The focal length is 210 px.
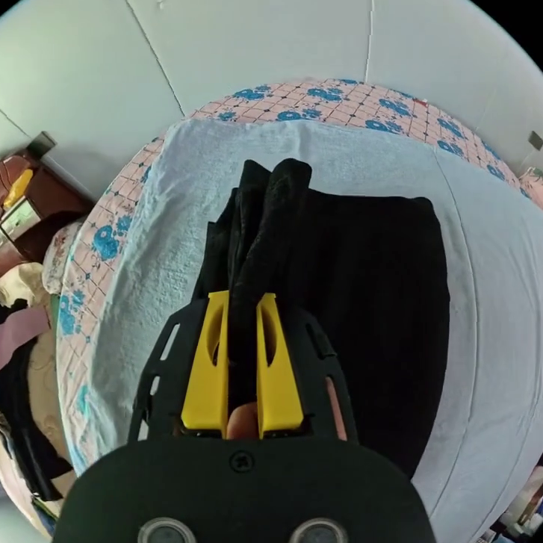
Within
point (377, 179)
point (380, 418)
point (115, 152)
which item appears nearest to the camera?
point (380, 418)

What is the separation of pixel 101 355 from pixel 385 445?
1.410ft

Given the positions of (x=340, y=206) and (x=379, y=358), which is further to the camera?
(x=340, y=206)

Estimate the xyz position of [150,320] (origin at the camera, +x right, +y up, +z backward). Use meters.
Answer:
(-0.174, -0.067, -0.259)

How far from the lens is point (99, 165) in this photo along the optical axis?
0.687m

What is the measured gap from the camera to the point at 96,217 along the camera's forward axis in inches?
14.63

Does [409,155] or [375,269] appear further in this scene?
[409,155]

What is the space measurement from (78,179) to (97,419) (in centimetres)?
111.8

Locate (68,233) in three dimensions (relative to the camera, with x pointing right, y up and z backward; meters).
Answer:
(-0.984, 0.235, -0.709)

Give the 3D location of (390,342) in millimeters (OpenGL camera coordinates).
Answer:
(152, -83, -230)

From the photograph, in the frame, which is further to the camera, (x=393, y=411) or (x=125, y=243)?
(x=125, y=243)

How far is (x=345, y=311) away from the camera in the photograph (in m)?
0.247

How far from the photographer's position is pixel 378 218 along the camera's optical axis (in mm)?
299

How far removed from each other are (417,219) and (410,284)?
121 mm

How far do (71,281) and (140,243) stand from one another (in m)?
0.229

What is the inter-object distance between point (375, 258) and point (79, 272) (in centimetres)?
55.4

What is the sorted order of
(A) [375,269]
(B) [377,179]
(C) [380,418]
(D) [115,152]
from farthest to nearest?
1. (D) [115,152]
2. (B) [377,179]
3. (A) [375,269]
4. (C) [380,418]

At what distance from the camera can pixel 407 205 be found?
0.310 metres

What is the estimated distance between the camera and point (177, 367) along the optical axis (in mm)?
67

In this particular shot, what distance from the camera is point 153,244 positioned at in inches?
11.84

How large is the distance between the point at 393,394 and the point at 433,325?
0.109 metres

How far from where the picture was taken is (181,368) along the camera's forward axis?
0.220 feet

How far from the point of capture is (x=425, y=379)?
206 mm
